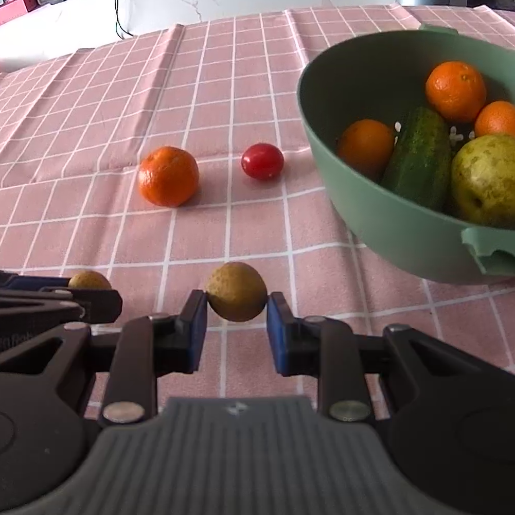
If you counted objects on each side of the photo's vertical midline, which side's count, right or left, would include the green bowl at (x=373, y=75)?
A: left B: right
Answer: B
Sliding the cherry tomato at (x=262, y=161) toward the cucumber? Push it left or right, as the camera sees it?
A: right B: left
Answer: A
In a horizontally flipped copy of this image, which side of the cherry tomato at (x=262, y=161) would the cucumber be on, left or right?
A: right B: left
Answer: B
Which would be less likely to stick out past the edges of a small coaster if placed on it, the cherry tomato at (x=262, y=161) or the green bowl at (x=373, y=75)?
A: the cherry tomato B: the green bowl
Answer: A
Considering only the cucumber and the cherry tomato at (x=262, y=161), is the cherry tomato at (x=262, y=161) in the background or the foreground?
A: the foreground B: the background
Answer: B
Does hugging the left side of the frame give more or less clearance from the green bowl at (x=373, y=75) than hugging the right side?
A: less B: more
Answer: B
